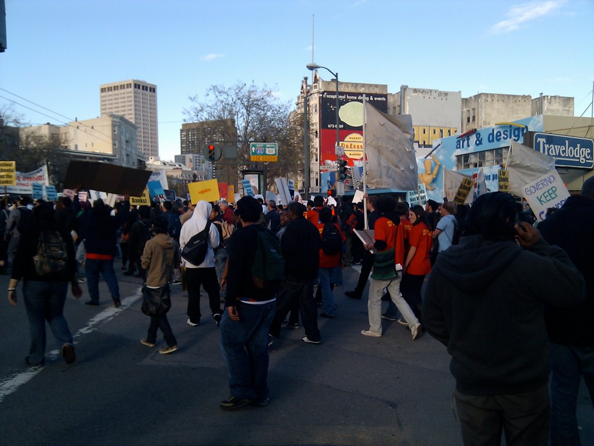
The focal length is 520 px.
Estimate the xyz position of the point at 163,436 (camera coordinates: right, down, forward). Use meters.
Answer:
(-1.07, 1.71, 4.13)

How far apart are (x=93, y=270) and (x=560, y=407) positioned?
27.0 feet

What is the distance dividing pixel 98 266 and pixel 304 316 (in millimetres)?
4584

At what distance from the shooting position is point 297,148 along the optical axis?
139 feet

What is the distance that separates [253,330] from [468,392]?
8.17 feet

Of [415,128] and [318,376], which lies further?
[415,128]

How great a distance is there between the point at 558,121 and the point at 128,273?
2929 centimetres

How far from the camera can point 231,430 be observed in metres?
4.27

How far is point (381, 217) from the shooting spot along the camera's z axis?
24.0 feet

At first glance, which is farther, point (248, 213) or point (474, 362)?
point (248, 213)

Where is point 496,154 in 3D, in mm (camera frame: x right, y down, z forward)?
(12855, -4384, 33188)

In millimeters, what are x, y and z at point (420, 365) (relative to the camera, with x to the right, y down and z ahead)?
(1427, 1649, 5973)

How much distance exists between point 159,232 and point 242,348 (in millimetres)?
2729

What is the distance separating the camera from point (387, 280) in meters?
7.09

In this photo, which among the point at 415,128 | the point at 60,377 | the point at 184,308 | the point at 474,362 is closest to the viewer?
the point at 474,362

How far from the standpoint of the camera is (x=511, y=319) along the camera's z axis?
8.11 ft

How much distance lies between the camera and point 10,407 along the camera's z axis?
4.74 metres

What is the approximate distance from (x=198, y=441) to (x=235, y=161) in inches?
1350

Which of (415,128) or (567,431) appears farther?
(415,128)

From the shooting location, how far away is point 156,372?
5.73 metres

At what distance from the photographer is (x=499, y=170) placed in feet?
38.8

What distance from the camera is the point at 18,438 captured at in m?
4.12

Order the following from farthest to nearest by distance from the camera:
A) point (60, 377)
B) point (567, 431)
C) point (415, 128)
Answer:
point (415, 128) > point (60, 377) > point (567, 431)
